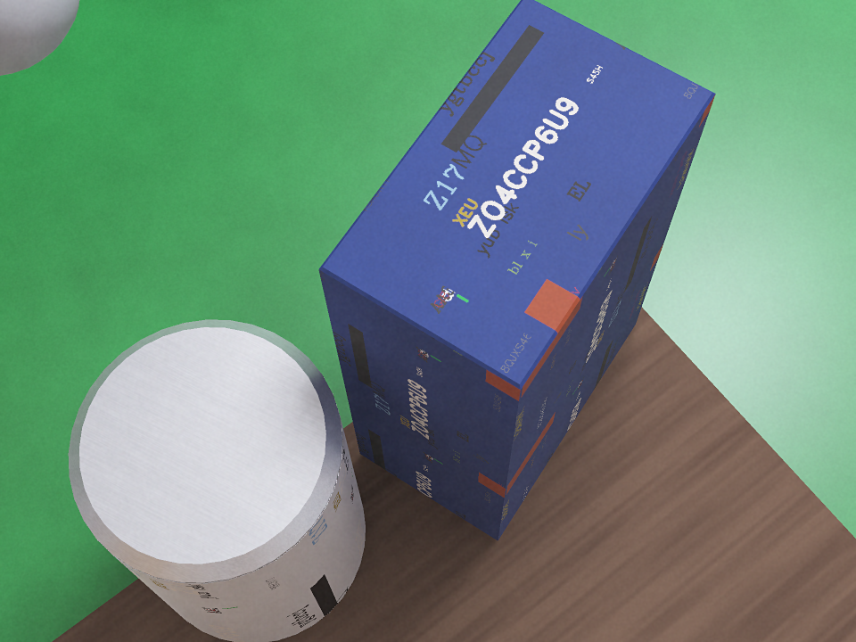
1. Find the distance between point (535, 65) and the camera. (in cm)
33.1 centimeters
2. In this picture, how far from the camera is the can seen at (221, 479) in cm?
33.6 centimeters
3. Estimate depth: the box seen at (508, 259). (in cm)
30.9 centimeters
4. From this vantage point, how far off is point (161, 337) in cm?
35.2 centimeters
5. Note to self: check how much farther point (417, 626) is from the camera than point (209, 473). (in cm)
9.2 centimeters
6. Give the depth of point (433, 148) relative to the camera. (in cm)
32.1 centimeters
7. From the viewpoint of this shot, is point (337, 527) under 80 centimeters away? Reply YES or NO.
YES
